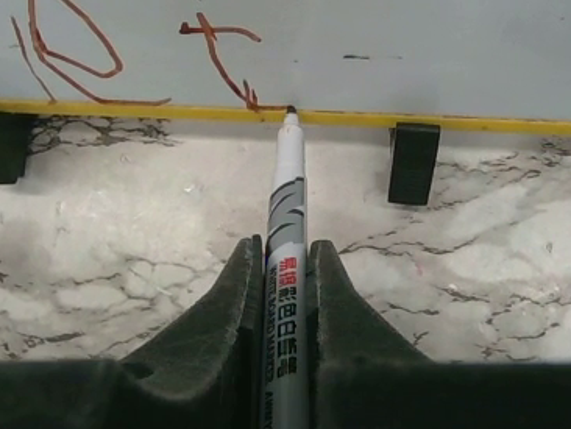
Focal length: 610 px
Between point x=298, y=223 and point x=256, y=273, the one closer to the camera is point x=256, y=273.
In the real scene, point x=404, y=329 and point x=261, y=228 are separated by 2.3 inches, point to point.
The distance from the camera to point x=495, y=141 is 8.0 inches.
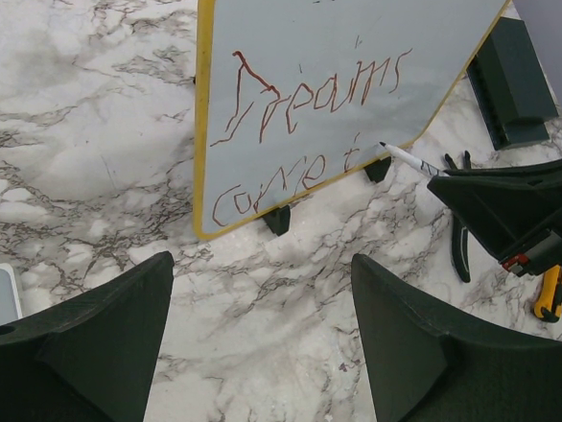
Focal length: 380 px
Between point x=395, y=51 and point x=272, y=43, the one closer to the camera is point x=272, y=43.
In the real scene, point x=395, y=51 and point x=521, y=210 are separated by 5.8 inches, point to point.
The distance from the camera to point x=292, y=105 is 9.7 inches.
